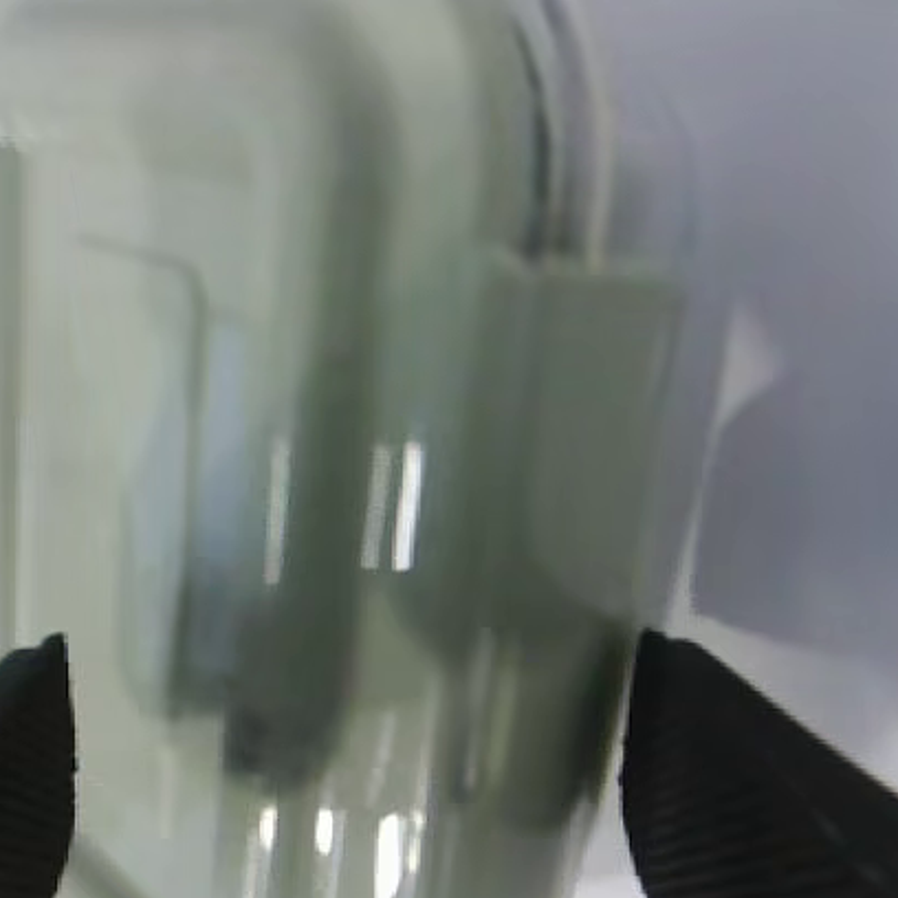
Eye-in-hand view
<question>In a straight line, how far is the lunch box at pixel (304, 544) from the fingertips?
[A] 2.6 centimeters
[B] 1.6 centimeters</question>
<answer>A</answer>
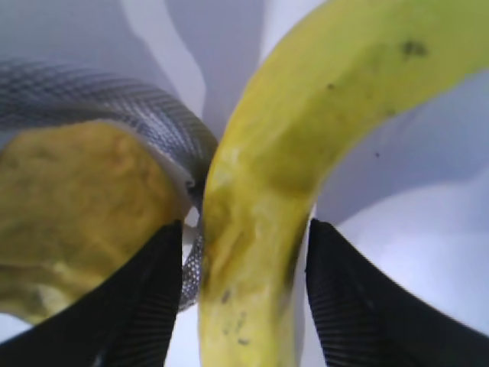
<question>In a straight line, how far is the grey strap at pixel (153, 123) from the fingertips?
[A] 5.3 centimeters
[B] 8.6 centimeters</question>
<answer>A</answer>
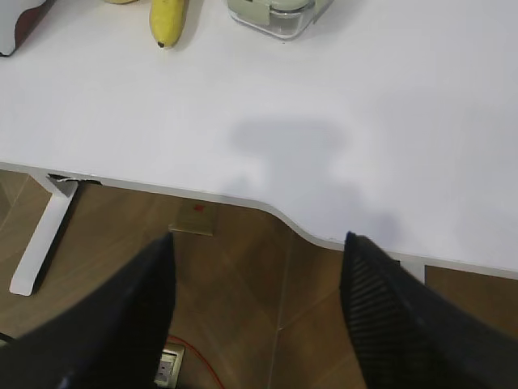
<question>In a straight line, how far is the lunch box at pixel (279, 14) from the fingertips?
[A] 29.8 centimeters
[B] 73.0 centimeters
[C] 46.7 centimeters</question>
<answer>A</answer>
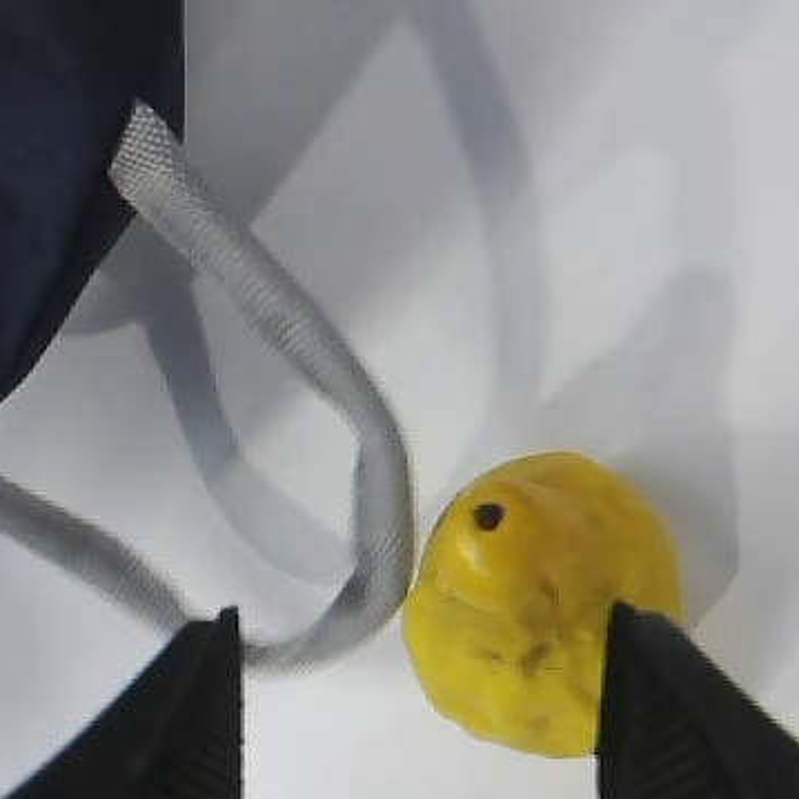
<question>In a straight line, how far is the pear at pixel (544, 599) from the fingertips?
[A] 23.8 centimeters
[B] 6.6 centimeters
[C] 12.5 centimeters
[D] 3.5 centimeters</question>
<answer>C</answer>
